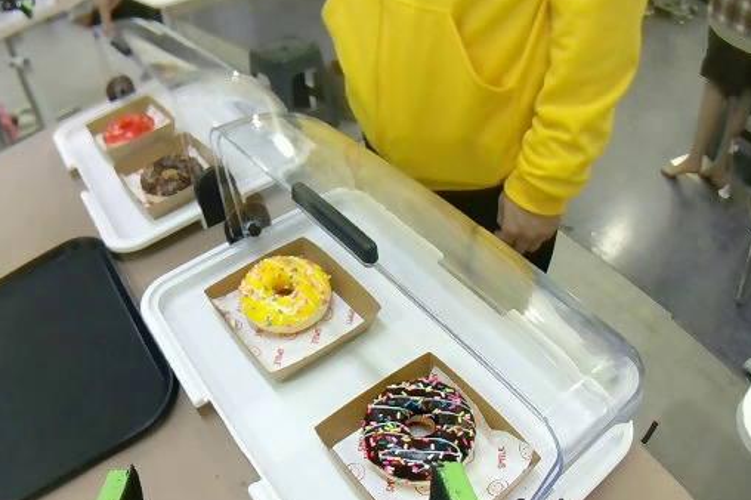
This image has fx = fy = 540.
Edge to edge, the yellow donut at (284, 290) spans 9 centimeters.
